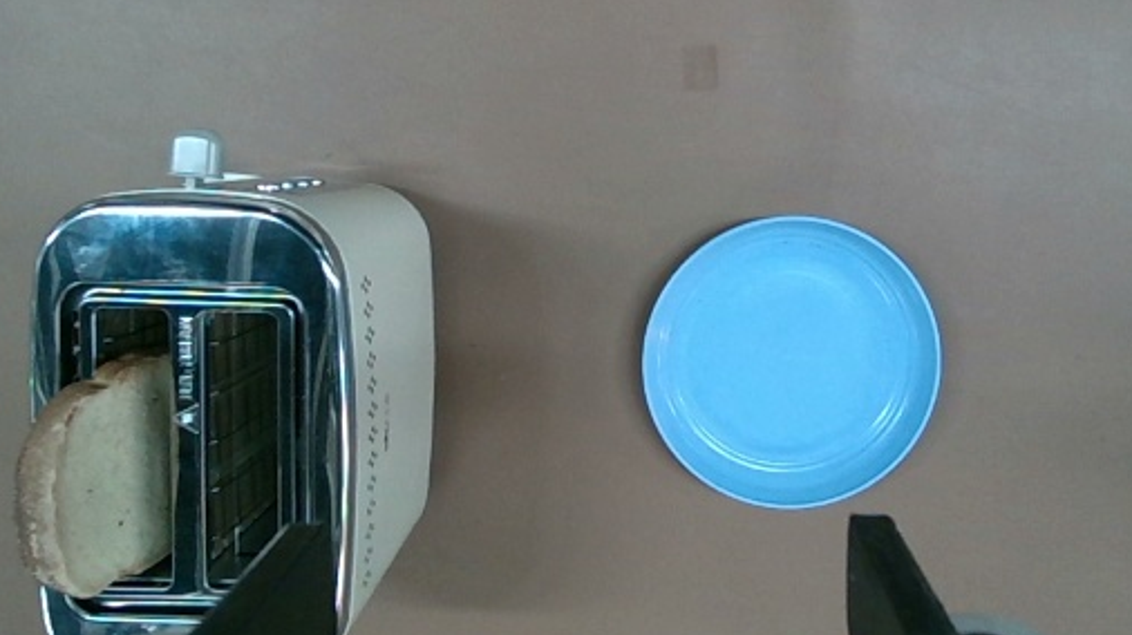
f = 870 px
When the toaster and the blue plate are compared by camera distance, the farther is the blue plate.
Along the camera's viewing axis, the bread slice near (99, 452) is 39.4 cm out.
The width across the bread slice near (99, 452) works out to 7.6 cm.
The real-world width of the blue plate is close to 19.9 cm.
